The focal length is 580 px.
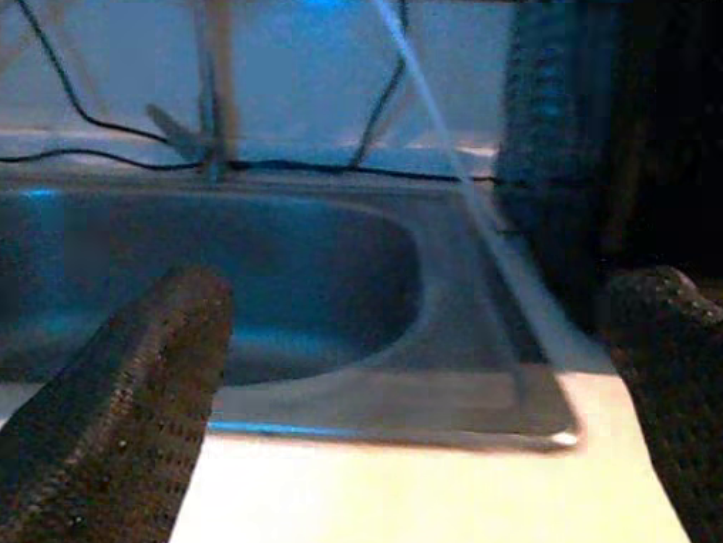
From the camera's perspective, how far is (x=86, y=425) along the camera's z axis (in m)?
0.061

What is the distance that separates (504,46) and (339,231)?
10.45 inches

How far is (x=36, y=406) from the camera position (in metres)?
0.064

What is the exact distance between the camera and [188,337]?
0.265 feet

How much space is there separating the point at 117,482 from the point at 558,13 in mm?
390

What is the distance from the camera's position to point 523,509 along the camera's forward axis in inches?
7.87

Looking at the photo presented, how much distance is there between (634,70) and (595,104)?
35 mm

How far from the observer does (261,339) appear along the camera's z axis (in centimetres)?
61.9

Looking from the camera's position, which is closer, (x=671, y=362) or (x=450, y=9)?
(x=671, y=362)

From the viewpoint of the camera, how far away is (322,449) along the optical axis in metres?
0.224

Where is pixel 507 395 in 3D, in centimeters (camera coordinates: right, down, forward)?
(6.6, 5.6, 25.9)

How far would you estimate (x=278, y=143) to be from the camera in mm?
659

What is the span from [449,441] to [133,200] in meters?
0.473

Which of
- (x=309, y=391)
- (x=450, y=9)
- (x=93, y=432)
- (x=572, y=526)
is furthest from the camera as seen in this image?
(x=450, y=9)

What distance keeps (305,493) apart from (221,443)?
43 mm

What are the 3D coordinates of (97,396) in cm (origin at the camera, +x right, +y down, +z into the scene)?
(-2.9, 1.4, 6.5)

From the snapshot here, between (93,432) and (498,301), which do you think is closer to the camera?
(93,432)

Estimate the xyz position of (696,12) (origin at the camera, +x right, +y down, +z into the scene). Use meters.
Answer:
(0.163, -0.126, 0.265)

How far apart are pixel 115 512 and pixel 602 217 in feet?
0.901

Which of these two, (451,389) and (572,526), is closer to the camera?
(572,526)

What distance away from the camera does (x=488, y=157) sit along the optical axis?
0.634 m

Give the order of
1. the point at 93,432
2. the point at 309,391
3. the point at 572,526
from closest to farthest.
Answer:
the point at 93,432, the point at 572,526, the point at 309,391

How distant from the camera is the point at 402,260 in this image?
0.505 meters
